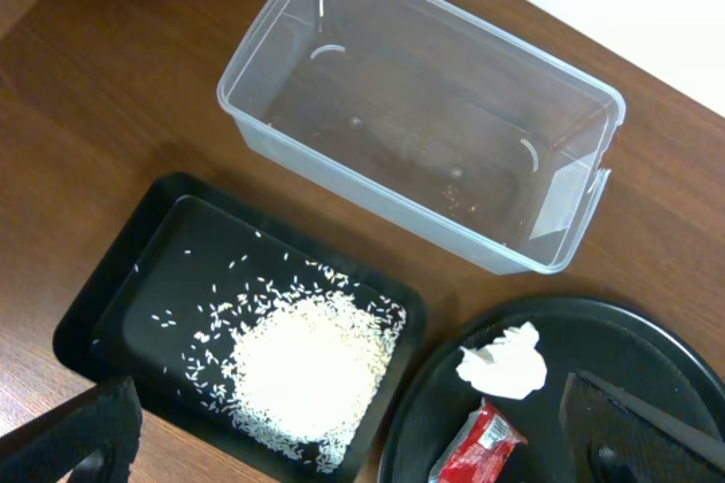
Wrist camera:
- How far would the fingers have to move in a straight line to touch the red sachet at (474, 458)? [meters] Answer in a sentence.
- From the fingertips, the distance to the red sachet at (474, 458) comes to 0.345 meters.
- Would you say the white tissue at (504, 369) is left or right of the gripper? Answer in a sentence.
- With respect to the fingers, the white tissue at (504, 369) is located on the right.
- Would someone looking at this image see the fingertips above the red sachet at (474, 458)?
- Yes.
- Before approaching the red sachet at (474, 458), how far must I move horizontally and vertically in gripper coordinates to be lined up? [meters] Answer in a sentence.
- In the gripper's frame, pointing the fingers straight at the red sachet at (474, 458) calls for a shift of 0.106 meters right and 0.267 meters down.
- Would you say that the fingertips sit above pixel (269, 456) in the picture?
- Yes.
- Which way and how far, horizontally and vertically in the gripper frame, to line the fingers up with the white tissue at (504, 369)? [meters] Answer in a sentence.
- In the tool frame, pointing the fingers straight at the white tissue at (504, 369) calls for a shift of 0.131 meters right and 0.195 meters down.
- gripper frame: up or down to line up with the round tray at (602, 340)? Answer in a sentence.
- In the gripper frame, pointing straight at the round tray at (602, 340) requires the gripper to move down.
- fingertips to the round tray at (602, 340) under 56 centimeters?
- Yes.
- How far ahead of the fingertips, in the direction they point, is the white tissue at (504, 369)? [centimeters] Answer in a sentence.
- The gripper's remaining advance to be level with the white tissue at (504, 369) is 22.2 centimeters.
